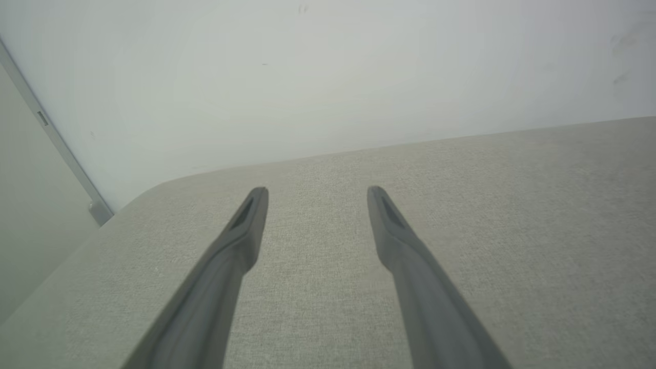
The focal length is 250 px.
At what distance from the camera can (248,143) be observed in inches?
26.57

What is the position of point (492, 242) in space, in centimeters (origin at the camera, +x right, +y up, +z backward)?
(15.5, -6.1, -23.1)

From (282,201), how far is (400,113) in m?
0.42

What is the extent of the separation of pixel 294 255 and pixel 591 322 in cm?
24.0

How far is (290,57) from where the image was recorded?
563 millimetres

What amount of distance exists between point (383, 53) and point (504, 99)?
324 millimetres

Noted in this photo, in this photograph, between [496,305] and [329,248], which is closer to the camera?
[496,305]

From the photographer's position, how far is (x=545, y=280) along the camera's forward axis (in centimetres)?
19.3

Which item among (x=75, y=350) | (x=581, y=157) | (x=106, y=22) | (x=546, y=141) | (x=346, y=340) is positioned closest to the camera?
(x=346, y=340)

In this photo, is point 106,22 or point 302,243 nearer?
point 302,243

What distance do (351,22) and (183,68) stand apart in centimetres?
40.3

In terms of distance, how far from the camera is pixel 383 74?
22.70 inches

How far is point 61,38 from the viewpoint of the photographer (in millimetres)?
549

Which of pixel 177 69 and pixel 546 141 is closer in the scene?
pixel 546 141

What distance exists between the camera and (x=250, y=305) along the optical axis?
21.8 centimetres

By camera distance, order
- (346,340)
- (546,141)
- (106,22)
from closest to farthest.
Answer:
(346,340) < (546,141) < (106,22)

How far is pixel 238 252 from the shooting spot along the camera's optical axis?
78 millimetres

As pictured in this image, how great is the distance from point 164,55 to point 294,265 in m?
0.60

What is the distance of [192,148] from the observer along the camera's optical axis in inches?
27.15

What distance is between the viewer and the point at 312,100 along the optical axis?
0.61m

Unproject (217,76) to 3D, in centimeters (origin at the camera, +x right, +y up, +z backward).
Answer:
(-26.3, 24.0, -58.8)

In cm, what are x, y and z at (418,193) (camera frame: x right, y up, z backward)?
(11.2, -2.0, -31.0)

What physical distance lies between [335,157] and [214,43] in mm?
390
